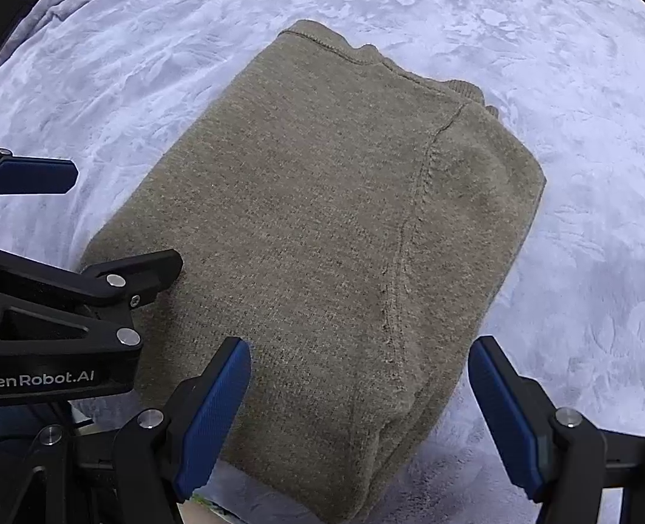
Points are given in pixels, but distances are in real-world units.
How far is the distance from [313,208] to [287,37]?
0.523 feet

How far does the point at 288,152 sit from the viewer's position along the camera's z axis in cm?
20.2

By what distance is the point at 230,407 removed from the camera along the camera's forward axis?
0.100 meters

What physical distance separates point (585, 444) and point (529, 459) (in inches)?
0.52

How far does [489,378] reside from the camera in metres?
0.093

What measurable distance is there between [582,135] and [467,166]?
14.4 centimetres

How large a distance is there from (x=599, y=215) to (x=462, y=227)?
0.420ft

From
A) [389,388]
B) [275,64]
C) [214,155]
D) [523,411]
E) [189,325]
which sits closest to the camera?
[523,411]

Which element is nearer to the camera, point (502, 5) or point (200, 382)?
point (200, 382)

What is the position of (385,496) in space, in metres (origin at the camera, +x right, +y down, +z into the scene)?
(0.031, 0.125, 0.169)

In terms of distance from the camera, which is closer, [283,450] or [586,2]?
[283,450]

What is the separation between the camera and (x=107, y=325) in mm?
92

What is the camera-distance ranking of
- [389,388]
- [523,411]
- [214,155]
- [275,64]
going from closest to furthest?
[523,411] → [389,388] → [214,155] → [275,64]

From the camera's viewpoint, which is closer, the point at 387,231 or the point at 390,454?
the point at 390,454

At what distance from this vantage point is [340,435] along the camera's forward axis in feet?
0.473

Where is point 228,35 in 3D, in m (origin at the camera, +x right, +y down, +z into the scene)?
(-0.097, -0.217, 0.307)

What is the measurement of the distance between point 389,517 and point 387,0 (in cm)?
43.4

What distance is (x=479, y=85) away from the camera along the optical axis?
0.857ft

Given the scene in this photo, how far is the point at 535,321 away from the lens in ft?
0.613

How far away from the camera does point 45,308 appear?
0.080 meters

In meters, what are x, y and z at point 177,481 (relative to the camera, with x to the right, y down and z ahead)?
(-0.031, 0.046, 0.064)

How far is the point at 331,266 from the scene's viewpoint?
17.0 cm
